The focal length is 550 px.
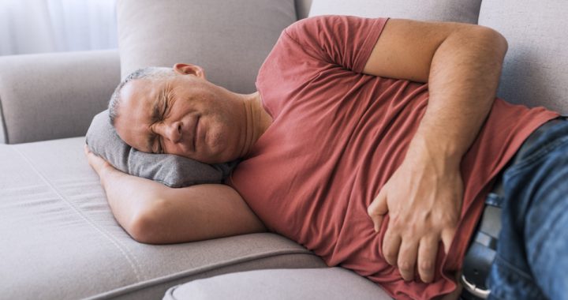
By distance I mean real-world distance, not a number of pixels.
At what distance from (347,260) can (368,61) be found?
467 mm

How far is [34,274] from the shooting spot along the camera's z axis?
1055 mm

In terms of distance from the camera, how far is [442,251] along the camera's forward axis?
40.7 inches

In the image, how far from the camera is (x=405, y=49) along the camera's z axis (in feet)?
4.13

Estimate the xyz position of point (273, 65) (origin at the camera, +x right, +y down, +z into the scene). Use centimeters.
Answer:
(-3, -22, 146)

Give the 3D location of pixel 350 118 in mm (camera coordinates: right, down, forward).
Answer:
(154, -74, 1281)

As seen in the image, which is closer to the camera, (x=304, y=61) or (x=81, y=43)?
(x=304, y=61)

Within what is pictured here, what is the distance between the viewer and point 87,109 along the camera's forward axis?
1976mm

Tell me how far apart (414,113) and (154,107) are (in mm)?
637

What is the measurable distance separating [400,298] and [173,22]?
4.17 ft

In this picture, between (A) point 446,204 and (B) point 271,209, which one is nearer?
(A) point 446,204

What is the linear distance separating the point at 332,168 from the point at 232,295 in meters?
0.37

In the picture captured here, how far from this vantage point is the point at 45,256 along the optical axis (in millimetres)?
1110

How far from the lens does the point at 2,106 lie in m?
1.87

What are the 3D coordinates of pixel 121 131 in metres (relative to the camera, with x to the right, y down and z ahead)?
(-0.43, -0.05, 1.47)

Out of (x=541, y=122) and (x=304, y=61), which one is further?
(x=304, y=61)

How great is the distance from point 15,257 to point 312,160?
2.13 ft

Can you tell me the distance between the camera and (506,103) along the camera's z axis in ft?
3.90

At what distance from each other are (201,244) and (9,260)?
0.39 meters

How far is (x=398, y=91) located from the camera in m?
1.27

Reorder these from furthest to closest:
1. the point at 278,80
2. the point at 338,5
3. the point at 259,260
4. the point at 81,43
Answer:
the point at 81,43 > the point at 338,5 > the point at 278,80 > the point at 259,260

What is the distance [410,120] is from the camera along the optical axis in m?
1.21

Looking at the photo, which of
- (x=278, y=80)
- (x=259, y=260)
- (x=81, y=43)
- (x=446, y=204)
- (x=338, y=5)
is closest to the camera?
(x=446, y=204)
